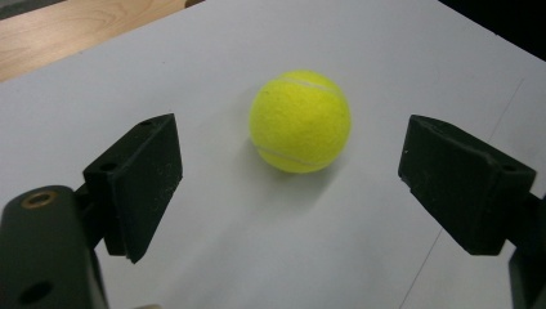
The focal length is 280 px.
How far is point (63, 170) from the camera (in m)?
0.178
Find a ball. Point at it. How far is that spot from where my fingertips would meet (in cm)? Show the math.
Where the fingertips would meet: at (285, 142), depth: about 10.8 cm
Ball: at (299, 122), depth: about 15.6 cm
Ahead = object depth - fingertip depth = 15.6 - 10.8 = 4.8 cm
Right of the fingertips: about 1.0 cm
Down from the fingertips: about -1.3 cm
Distance = sqrt(ahead^2 + right^2 + down^2) = sqrt(4.8^2 + 1.0^2 + (-1.3)^2) = 5.1 cm
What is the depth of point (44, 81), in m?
0.210
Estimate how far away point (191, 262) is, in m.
0.162
